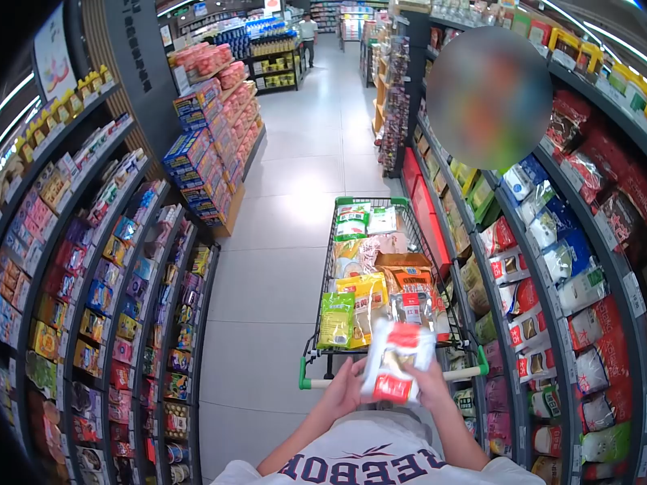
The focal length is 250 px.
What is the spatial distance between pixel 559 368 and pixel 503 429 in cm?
50.8

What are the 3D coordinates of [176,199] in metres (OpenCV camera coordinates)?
(-1.064, -0.317, 1.551)

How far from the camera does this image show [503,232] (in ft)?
2.794

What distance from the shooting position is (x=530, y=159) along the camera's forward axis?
0.638m

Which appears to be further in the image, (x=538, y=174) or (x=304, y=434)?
(x=538, y=174)

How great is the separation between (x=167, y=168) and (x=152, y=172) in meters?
0.226

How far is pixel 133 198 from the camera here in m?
1.129

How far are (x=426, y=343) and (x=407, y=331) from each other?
6.8 cm

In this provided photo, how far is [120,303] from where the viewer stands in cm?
87.0

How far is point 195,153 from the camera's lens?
143.3 cm

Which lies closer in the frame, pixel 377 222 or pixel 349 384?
pixel 349 384

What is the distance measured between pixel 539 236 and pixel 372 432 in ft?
2.427

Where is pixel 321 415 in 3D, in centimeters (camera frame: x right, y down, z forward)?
(-1.1, 34.2, 40.8)

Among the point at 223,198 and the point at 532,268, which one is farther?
the point at 223,198

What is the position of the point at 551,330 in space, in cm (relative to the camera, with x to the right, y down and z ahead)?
(66.6, 25.5, 46.4)

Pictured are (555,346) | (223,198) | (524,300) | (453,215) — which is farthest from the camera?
(223,198)

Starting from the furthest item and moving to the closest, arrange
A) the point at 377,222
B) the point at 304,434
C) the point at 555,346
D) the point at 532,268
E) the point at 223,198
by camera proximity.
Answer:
the point at 223,198
the point at 377,222
the point at 532,268
the point at 555,346
the point at 304,434

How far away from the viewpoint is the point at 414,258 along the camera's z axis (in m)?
0.892

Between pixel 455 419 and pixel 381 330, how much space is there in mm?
283

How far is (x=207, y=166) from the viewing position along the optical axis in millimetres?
1582

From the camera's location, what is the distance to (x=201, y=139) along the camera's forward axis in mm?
1492

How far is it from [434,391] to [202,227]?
6.203ft

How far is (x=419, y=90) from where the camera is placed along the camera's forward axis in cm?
155.9
